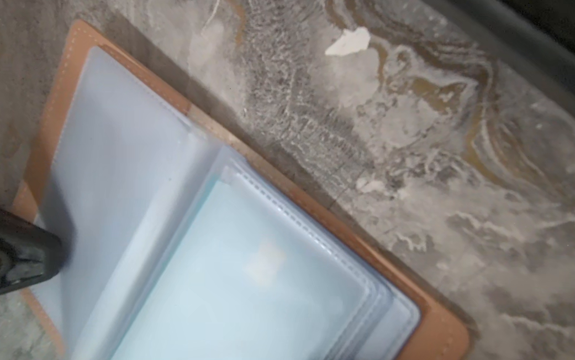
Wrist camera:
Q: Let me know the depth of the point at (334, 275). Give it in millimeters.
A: 97 millimeters.
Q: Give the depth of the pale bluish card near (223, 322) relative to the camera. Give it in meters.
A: 0.108 meters.
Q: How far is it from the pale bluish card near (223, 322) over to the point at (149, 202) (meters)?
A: 0.045 meters.
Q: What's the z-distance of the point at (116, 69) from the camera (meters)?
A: 0.137 meters.
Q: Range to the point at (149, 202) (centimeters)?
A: 12.5 centimeters.
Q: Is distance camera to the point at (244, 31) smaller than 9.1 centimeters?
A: No.
